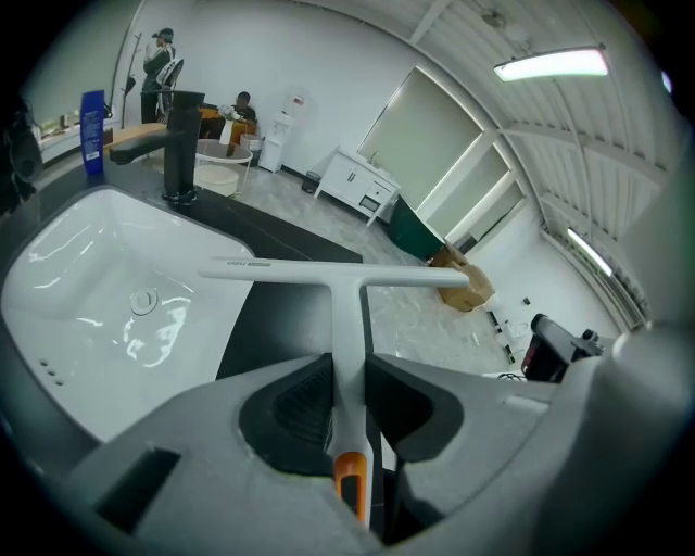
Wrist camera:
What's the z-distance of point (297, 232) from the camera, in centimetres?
30.3 cm or so.
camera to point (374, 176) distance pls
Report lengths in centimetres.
Roughly 207.9 cm.
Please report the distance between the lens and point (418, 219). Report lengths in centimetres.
Close to 227.3 cm.
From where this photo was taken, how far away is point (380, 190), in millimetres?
Roughly 2216 mm.
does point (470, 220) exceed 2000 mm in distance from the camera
yes
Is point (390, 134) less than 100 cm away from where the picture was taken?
no
